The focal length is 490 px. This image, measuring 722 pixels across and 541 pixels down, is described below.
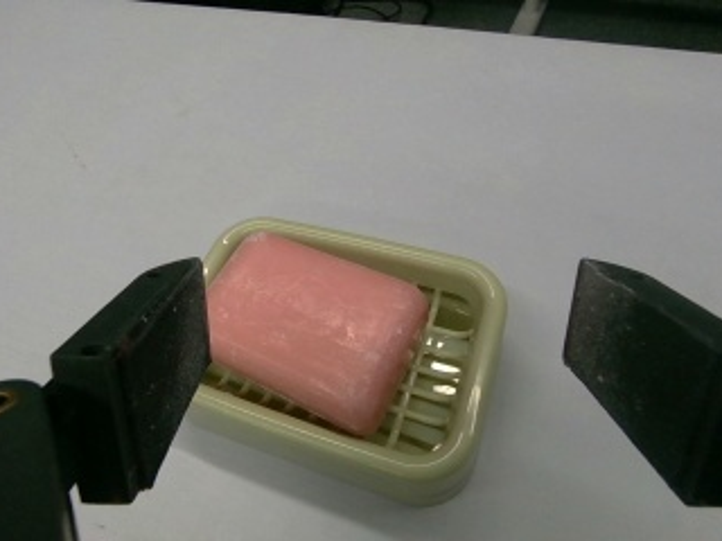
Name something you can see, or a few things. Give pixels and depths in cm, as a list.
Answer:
- pale green slatted soap dish (465, 373): 16.7 cm

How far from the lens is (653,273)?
0.212 metres

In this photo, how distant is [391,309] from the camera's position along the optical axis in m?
0.167

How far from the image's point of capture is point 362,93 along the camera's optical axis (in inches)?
12.05

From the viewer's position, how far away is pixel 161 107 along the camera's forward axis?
1.063 ft

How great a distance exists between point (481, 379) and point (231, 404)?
85mm

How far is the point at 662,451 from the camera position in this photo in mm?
75

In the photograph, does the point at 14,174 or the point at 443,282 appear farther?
the point at 14,174

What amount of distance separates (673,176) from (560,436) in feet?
0.477

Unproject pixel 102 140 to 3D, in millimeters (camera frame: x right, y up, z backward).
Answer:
(-167, 84, -311)

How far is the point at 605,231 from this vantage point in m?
0.227

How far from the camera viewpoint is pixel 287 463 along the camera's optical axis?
0.184 m

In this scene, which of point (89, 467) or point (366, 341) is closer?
point (89, 467)

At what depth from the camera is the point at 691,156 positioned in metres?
0.246

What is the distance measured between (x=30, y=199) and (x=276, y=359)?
0.224 meters

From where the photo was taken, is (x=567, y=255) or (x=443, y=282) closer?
(x=443, y=282)

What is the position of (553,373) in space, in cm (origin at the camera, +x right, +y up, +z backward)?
(7.5, -4.0, -19.3)

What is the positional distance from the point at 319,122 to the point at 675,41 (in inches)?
56.57
